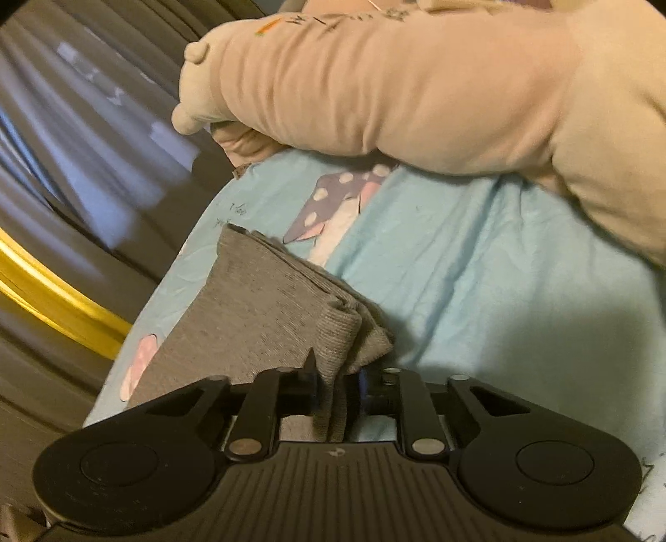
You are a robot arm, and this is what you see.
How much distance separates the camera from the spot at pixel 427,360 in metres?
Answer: 0.14 meters.
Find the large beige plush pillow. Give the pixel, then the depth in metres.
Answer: 416,92, 0.15 meters
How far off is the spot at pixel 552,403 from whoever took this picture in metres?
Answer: 0.10 meters.
